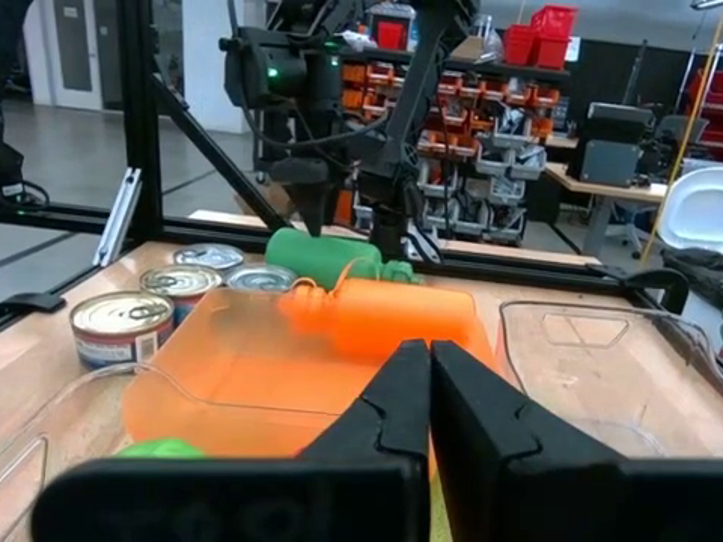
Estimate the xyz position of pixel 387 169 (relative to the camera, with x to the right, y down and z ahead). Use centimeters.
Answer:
(3.5, -13.4, 64.8)

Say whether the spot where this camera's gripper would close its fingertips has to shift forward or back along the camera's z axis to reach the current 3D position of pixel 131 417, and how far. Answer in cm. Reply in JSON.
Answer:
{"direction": "forward", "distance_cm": 19.1}

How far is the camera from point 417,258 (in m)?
0.726

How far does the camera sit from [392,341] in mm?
469

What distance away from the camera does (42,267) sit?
2.377 metres

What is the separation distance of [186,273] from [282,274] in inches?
4.13

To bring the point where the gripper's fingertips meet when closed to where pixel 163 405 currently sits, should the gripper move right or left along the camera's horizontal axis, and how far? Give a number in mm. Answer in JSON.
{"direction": "left", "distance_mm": 133}

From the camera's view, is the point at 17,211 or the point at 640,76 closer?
the point at 17,211

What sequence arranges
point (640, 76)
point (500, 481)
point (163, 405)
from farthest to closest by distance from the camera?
point (640, 76), point (163, 405), point (500, 481)

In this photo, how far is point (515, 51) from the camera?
6.363 ft

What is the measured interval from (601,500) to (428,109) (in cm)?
68.1

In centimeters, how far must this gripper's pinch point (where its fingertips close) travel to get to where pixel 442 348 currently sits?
1.1

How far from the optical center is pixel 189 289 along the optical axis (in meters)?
0.504

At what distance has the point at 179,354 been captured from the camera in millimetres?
380

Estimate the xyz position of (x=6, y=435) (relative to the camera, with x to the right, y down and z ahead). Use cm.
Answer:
(-25.3, 11.8, 35.5)

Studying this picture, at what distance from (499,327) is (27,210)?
0.707m

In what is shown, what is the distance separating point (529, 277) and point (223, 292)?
17.62 inches

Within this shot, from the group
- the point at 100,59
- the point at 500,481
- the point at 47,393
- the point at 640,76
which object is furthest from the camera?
the point at 100,59

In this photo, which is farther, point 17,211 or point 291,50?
point 17,211

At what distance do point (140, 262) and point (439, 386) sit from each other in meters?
0.648

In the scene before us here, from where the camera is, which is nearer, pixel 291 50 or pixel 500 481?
pixel 500 481

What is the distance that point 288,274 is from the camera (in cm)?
57.5

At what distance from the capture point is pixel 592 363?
0.522 metres

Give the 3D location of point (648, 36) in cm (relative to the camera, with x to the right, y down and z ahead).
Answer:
(205.7, -167.9, 342.7)

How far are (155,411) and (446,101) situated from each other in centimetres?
194.5

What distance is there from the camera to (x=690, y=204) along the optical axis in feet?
5.974

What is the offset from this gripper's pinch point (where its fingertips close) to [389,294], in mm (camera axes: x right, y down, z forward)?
(13, 4, 371)
